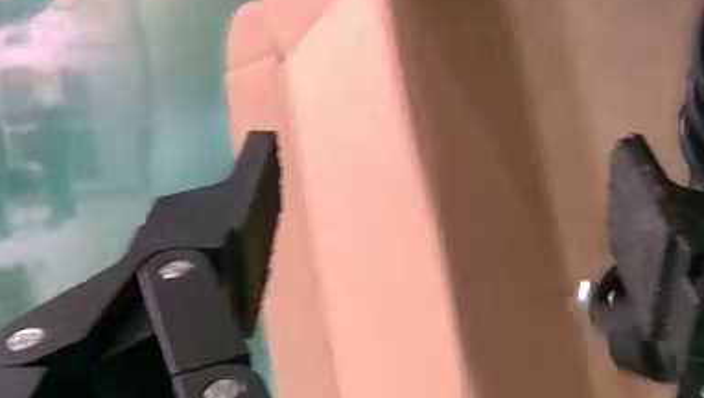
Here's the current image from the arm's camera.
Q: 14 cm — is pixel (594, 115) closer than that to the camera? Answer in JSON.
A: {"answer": false}
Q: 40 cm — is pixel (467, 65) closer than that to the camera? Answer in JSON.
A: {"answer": true}
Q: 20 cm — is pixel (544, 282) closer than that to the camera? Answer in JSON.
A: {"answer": false}
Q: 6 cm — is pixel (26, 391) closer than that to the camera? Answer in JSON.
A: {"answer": false}
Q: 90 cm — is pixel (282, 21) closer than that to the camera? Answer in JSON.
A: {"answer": true}
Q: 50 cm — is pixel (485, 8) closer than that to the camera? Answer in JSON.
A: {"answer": true}
